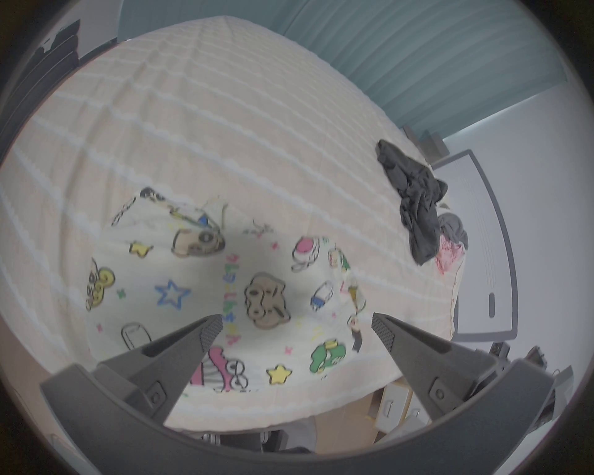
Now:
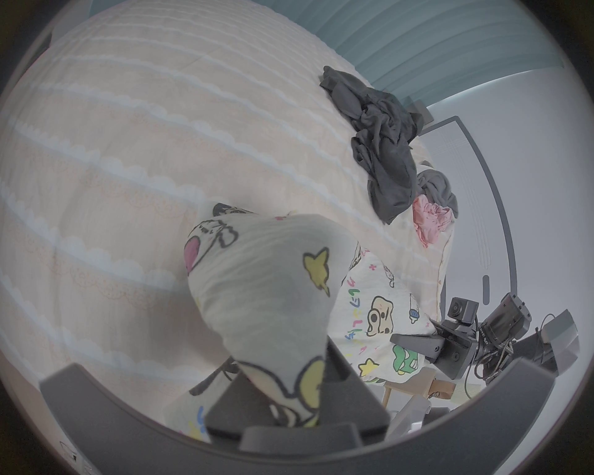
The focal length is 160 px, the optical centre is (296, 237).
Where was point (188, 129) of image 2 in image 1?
[344, 230]
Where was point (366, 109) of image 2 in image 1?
[410, 183]
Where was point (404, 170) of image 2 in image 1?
[433, 232]
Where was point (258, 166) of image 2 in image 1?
[371, 248]
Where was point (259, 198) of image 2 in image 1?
[373, 267]
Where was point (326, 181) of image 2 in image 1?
[393, 247]
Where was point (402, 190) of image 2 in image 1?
[431, 246]
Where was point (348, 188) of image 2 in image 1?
[401, 248]
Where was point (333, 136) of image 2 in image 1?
[392, 211]
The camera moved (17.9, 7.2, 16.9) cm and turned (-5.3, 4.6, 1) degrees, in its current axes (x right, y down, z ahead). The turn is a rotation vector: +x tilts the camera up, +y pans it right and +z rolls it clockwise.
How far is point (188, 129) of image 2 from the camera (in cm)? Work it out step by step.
Same point in image 1: (344, 230)
Lens distortion: too large to triangulate
Depth by eye ≈ 12.9 cm
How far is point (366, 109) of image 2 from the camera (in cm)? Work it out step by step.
Same point in image 1: (410, 183)
Lens distortion: too large to triangulate
Depth by eye ≈ 30.1 cm
